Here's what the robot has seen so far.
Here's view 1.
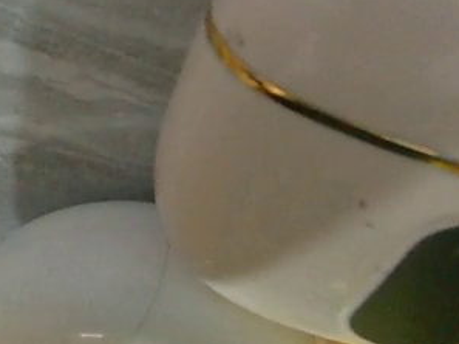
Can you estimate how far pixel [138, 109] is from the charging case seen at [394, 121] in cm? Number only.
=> 3.1
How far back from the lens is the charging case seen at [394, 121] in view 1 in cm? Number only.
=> 5.4
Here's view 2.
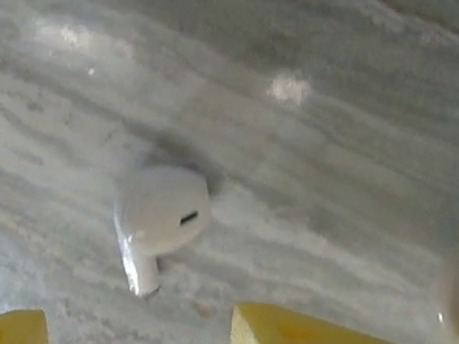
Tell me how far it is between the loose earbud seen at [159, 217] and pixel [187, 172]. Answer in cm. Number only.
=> 0.9
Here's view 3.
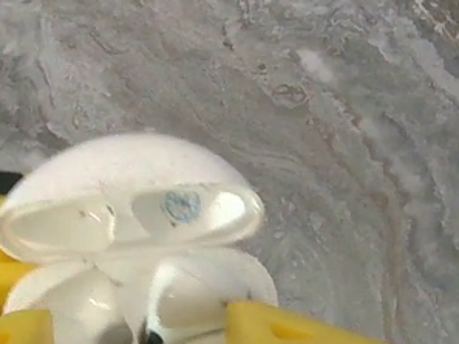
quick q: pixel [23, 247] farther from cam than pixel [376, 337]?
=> No
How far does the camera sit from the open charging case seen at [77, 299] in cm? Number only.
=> 10.5
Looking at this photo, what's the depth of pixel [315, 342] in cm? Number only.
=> 8.2
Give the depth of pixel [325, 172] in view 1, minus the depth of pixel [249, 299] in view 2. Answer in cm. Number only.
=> -6.7
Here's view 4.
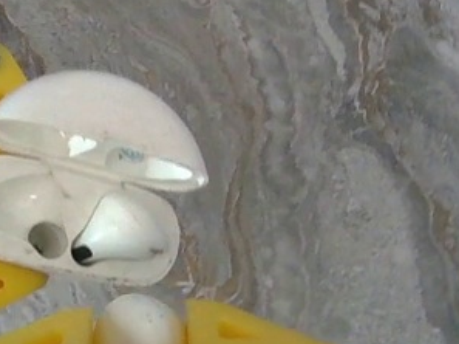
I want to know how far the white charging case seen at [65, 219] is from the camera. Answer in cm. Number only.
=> 12.0
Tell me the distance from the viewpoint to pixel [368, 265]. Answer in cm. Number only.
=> 34.1
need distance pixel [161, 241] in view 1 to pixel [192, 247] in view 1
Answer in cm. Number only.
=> 0.8
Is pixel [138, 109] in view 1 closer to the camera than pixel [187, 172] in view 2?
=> Yes
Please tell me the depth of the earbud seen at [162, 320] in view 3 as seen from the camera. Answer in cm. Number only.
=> 9.8
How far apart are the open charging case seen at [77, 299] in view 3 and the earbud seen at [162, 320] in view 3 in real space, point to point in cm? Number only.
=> 1.7
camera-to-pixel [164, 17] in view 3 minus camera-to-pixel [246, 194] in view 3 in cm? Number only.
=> 34.3
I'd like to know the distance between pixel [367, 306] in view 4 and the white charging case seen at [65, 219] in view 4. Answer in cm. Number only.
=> 24.2
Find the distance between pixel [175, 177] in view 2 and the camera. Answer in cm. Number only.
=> 10.2
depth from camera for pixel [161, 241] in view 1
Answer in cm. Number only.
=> 7.5
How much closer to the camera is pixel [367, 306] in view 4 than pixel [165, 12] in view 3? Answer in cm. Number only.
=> 11.4
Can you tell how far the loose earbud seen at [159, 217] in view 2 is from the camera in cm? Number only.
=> 10.1
